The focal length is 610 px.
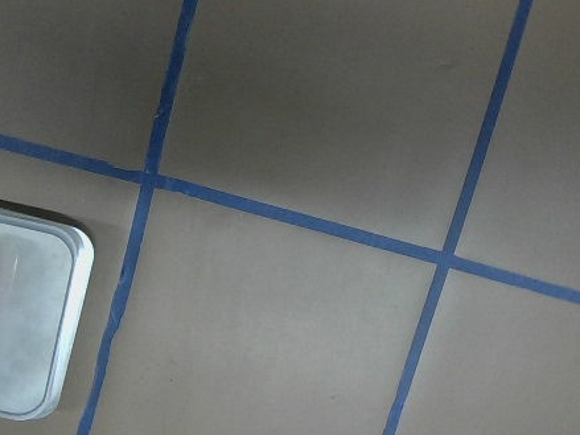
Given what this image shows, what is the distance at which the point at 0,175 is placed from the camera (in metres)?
0.439

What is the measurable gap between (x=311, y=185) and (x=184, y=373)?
0.175 meters

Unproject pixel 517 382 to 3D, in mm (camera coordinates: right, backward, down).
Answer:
(184, -499, 134)

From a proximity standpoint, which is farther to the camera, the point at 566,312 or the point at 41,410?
the point at 566,312

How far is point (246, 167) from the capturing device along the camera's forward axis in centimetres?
45.9

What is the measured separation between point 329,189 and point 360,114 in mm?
60

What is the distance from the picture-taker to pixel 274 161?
1.514 ft

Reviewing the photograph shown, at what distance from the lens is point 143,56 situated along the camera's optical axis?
44.4 centimetres

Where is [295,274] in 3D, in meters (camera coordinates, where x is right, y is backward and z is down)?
(0.004, -0.470, 0.044)

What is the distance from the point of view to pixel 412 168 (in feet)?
1.556

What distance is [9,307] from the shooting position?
41.1cm

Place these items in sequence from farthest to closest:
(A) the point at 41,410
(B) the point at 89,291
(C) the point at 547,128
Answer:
(C) the point at 547,128
(B) the point at 89,291
(A) the point at 41,410

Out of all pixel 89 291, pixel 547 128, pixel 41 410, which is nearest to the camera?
pixel 41 410

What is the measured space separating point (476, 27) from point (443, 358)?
25.4cm

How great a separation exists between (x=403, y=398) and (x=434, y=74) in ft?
0.828

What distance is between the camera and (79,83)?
1.445 ft

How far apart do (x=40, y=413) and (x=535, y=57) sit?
1.469ft

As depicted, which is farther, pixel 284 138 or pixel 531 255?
pixel 531 255

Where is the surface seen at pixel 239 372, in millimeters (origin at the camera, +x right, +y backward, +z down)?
(-39, -471, 121)

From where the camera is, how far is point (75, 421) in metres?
0.459

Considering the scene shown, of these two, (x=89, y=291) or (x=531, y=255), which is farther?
(x=531, y=255)

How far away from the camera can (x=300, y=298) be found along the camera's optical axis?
47.2cm
